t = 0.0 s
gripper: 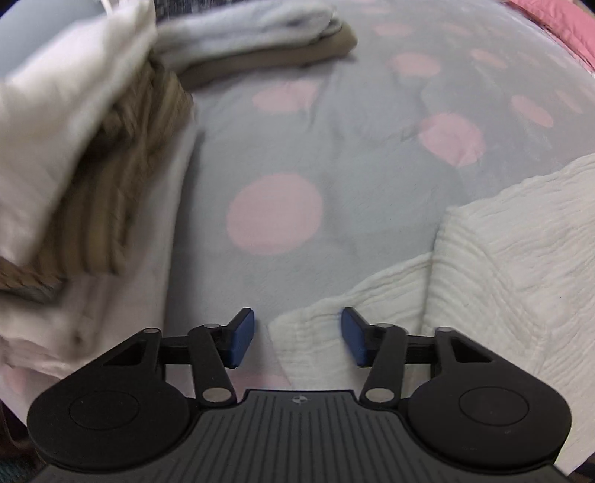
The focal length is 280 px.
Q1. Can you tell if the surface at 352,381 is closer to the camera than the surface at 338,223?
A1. yes

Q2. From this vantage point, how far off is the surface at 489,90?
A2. 31.8cm

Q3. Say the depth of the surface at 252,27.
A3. 23.7cm

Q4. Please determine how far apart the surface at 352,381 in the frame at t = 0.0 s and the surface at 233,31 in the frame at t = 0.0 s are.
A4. 35.7cm

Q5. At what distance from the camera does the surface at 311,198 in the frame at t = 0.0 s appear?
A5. 23.8cm

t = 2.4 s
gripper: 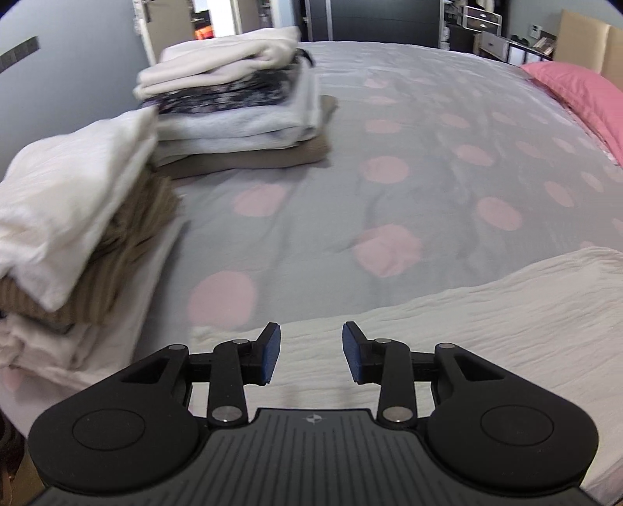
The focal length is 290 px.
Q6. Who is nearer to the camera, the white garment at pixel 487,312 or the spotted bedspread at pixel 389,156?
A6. the white garment

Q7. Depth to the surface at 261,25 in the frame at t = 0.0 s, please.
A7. 23.7cm

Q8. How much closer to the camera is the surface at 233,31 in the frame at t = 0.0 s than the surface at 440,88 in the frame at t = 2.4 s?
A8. 41.8cm

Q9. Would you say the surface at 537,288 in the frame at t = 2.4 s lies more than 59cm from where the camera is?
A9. no

